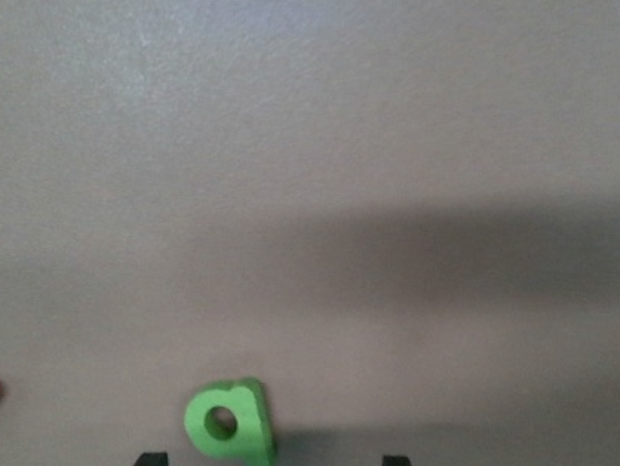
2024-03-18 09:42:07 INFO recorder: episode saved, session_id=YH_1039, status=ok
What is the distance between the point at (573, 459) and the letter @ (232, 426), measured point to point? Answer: The distance is about 0.109 m.
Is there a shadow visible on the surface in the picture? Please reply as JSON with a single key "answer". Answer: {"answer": "yes"}
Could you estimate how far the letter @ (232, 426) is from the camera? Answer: It's about 0.183 m away.
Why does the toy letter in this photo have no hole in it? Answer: It actually does have a round hole in it.
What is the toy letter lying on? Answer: A plain greyish surface
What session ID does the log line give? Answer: The session ID in the log line is YH_1039.
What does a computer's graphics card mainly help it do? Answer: Render images and video
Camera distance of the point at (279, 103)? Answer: Close to 0.168 m.
